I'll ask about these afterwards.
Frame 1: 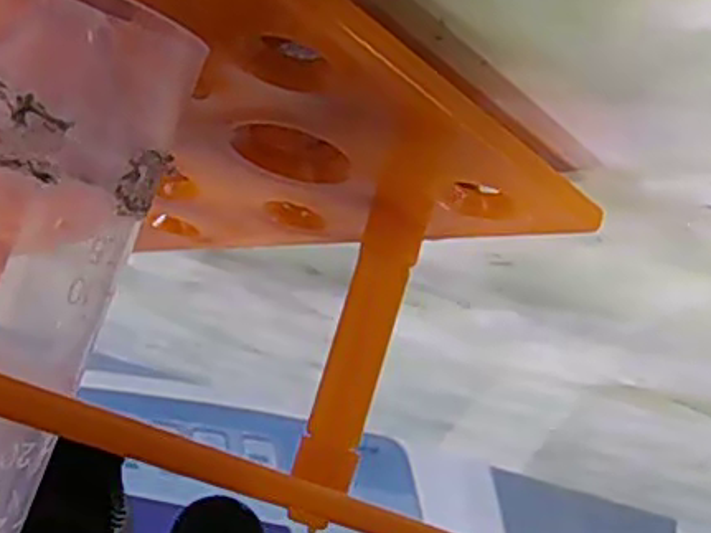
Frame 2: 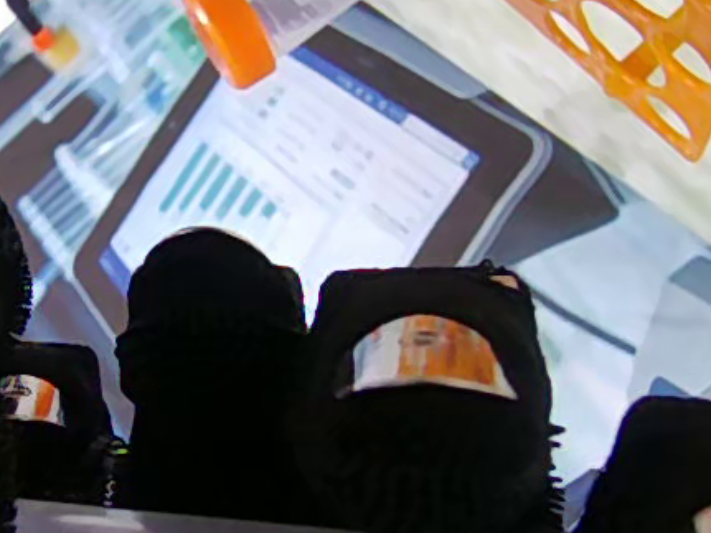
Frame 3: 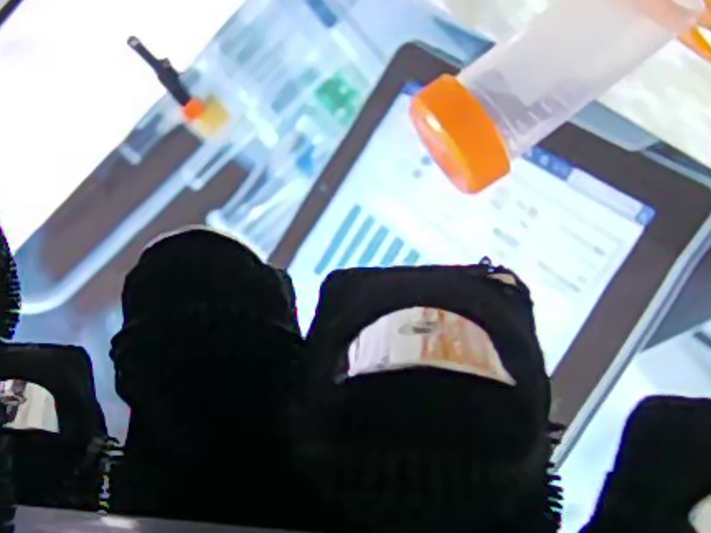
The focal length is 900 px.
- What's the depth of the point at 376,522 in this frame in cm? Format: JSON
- {"answer_cm": 9.8}
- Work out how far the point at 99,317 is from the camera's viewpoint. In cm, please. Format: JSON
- {"answer_cm": 99.8}
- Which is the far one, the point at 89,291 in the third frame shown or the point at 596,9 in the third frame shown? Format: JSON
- {"answer": "point at 89,291 in the third frame shown"}
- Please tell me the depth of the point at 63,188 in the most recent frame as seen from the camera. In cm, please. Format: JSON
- {"answer_cm": 111.6}
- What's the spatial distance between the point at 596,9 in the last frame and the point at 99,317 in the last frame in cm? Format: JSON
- {"answer_cm": 81.4}
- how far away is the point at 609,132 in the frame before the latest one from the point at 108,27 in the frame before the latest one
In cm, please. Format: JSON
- {"answer_cm": 67.6}
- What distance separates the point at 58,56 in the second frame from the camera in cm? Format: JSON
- {"answer_cm": 102.0}
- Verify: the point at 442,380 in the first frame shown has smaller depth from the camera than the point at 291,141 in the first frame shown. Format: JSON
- {"answer": false}
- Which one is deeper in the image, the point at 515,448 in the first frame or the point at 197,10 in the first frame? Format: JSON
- {"answer": "point at 515,448 in the first frame"}
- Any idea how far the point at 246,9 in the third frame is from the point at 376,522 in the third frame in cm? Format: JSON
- {"answer_cm": 106.4}
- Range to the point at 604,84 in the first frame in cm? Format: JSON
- {"answer_cm": 11.2}
